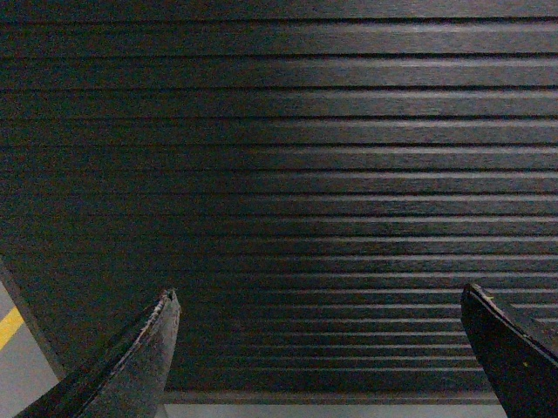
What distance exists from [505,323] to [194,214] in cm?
27.5

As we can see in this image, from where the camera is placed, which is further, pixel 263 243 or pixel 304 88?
pixel 263 243

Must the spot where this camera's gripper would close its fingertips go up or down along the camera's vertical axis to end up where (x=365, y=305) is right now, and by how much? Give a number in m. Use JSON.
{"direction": "down", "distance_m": 0.071}

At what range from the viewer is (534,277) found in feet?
1.143

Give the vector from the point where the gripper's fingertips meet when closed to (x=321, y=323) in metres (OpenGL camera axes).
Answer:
(0.030, -0.095, -0.286)

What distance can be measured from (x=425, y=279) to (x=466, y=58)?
20.5 cm

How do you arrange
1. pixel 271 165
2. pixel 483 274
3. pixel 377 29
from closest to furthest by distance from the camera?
pixel 377 29
pixel 271 165
pixel 483 274

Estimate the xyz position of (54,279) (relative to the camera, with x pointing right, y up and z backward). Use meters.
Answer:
(-0.235, -0.063, -0.355)

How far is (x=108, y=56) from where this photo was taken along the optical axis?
25.4cm

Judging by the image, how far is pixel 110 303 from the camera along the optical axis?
36.9cm

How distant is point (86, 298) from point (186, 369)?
0.146 metres

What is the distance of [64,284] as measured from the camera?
0.358 metres

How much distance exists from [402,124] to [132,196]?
237mm

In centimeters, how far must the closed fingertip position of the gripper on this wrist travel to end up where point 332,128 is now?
20.4

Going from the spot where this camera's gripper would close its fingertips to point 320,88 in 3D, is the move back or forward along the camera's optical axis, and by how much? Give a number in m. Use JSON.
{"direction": "forward", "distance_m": 0.167}

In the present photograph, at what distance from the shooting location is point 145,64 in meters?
0.256

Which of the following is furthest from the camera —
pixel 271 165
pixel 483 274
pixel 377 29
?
pixel 483 274

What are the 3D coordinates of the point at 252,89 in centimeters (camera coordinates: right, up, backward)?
(-2.6, 9.7, -26.6)

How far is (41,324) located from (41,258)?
0.304 feet

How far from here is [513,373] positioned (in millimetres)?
79

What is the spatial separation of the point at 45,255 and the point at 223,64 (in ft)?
0.841

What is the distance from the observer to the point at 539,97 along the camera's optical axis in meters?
0.265

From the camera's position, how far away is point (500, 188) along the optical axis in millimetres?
303

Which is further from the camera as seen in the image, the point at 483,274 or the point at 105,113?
the point at 483,274

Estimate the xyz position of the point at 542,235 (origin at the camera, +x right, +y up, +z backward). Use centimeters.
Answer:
(24.2, -1.8, -32.8)

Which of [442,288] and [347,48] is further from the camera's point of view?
[442,288]

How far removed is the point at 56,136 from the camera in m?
0.285
